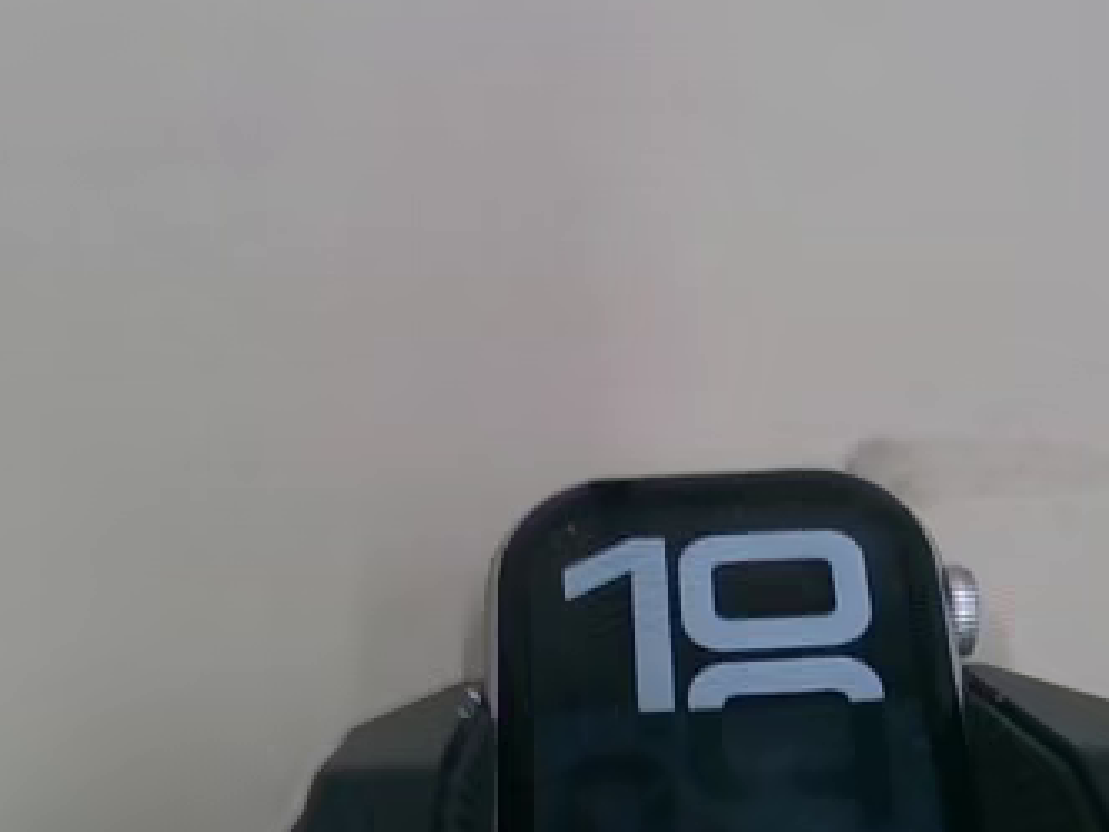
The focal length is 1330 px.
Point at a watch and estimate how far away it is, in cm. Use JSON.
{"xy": [729, 726], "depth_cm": 9.4}
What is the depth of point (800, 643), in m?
0.097
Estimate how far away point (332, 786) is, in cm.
7.8
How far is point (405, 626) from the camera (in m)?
0.120
